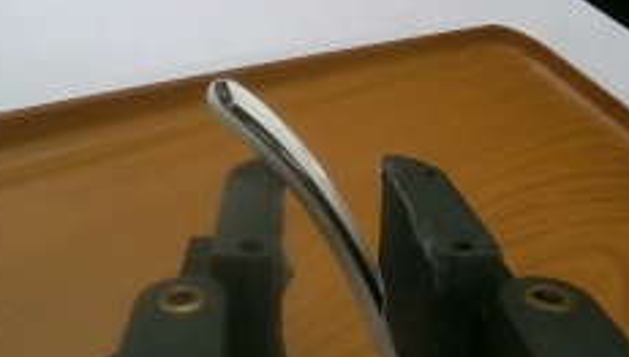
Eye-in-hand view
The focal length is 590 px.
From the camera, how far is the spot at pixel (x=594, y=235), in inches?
~10.4 in
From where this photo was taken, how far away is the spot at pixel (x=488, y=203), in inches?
~9.8 in
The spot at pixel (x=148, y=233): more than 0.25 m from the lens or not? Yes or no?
no
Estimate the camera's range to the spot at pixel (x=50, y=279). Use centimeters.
~14.6 cm
